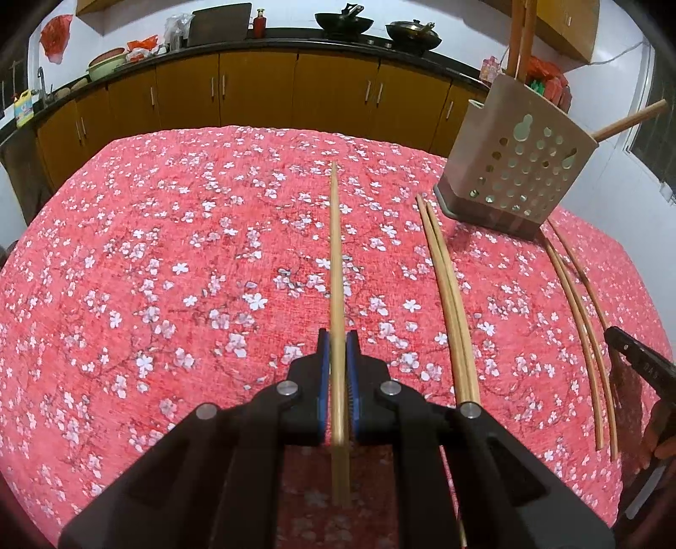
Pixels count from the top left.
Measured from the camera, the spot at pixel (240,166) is 22.3 centimetres away.
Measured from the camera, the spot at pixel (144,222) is 16.1 centimetres away.
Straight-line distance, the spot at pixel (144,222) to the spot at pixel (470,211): 28.4 centimetres.
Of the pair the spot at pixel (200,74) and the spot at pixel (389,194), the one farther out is the spot at pixel (200,74).
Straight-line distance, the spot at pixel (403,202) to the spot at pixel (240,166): 15.7 centimetres.
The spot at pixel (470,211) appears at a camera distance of 21.6 centimetres.
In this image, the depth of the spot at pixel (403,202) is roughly 22.2 centimetres.
